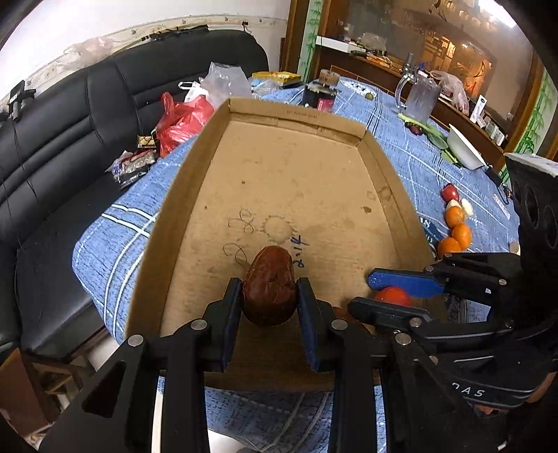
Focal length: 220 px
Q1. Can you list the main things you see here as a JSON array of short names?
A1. ["brown tray", "wrinkled brown-red item", "black gripper", "black robot arm", "black sofa", "patterned tablecloth", "red plastic bag", "clear container with handle", "dark jar", "small round fruits", "white bowl"]

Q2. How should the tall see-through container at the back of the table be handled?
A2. Gently and upright, by its handle.

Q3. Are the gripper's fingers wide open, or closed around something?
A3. Closed around something.

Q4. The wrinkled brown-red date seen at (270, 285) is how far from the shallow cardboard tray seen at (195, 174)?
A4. approximately 12.2 cm

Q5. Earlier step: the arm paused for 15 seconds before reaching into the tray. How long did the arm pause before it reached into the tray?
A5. The arm paused for 15 seconds.

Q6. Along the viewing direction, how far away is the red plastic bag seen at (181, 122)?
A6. approximately 61.0 cm

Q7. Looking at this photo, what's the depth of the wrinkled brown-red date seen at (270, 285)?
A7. approximately 10.2 cm

